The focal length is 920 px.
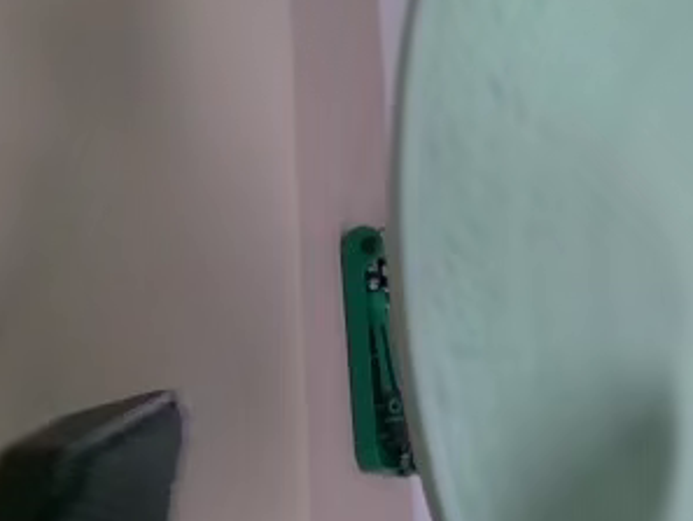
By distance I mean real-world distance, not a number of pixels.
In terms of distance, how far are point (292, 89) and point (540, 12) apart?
0.422 metres

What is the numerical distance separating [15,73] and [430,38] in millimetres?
220

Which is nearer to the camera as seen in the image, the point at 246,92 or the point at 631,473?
the point at 631,473

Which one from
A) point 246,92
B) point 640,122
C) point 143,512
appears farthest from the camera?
point 246,92

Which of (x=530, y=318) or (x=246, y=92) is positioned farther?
(x=246, y=92)

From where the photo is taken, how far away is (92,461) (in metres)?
0.075

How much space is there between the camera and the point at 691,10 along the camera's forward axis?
12.9 cm

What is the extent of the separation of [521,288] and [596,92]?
3.0cm

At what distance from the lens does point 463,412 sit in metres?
0.094

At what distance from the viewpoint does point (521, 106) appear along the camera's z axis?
109mm

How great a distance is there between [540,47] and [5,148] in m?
0.203

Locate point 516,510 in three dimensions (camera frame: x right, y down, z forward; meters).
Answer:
(0.018, 0.027, 0.097)

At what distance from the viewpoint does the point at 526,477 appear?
0.099 meters

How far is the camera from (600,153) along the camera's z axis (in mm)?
118

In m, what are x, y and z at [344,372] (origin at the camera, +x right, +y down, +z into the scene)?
(-0.001, 0.066, 0.537)

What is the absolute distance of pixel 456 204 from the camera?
99 millimetres

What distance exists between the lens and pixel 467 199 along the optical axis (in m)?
0.100

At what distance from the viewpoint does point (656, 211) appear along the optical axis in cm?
12.2

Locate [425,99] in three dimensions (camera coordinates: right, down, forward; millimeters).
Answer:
(8, -16, 95)

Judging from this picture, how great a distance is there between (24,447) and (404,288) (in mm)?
37

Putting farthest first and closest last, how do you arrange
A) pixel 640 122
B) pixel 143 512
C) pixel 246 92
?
pixel 246 92 > pixel 640 122 > pixel 143 512

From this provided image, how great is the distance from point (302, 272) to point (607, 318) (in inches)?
15.23
